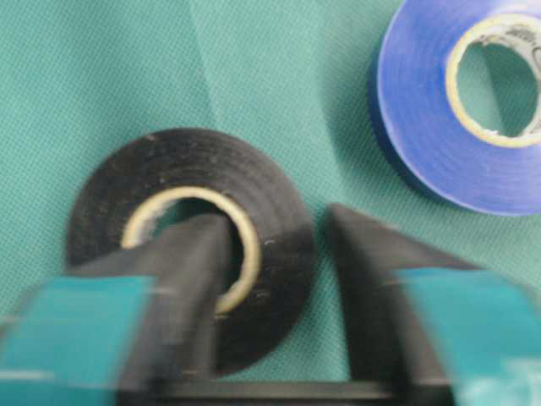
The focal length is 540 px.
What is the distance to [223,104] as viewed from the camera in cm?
16.6

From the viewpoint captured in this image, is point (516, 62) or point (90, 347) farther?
point (516, 62)

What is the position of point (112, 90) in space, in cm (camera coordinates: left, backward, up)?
(4.6, -16.5, 3.4)

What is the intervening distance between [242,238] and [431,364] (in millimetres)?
86

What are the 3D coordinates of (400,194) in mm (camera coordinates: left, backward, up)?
(-43, -167, 1)

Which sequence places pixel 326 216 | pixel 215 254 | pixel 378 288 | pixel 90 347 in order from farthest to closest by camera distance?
1. pixel 326 216
2. pixel 215 254
3. pixel 378 288
4. pixel 90 347

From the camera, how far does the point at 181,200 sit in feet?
0.529

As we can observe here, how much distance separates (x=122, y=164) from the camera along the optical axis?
5.94 inches

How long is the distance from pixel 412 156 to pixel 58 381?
4.30 inches

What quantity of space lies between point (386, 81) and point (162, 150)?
0.065 metres

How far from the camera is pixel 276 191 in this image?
150mm

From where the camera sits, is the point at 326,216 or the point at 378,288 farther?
the point at 326,216

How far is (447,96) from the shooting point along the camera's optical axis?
0.148m

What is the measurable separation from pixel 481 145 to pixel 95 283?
10.9 centimetres

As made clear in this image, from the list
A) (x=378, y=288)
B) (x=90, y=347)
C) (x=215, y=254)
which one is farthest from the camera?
(x=215, y=254)

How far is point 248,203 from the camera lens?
15.0cm

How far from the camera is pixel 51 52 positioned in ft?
0.541

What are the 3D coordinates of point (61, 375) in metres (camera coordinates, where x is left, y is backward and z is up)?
(0.027, -0.073, -0.024)

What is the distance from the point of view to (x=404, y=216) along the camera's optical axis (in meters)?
0.167

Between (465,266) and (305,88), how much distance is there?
81 mm

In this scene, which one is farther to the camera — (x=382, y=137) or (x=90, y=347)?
(x=382, y=137)

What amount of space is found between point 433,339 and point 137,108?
0.387 feet

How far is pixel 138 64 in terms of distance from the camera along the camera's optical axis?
16.5 cm
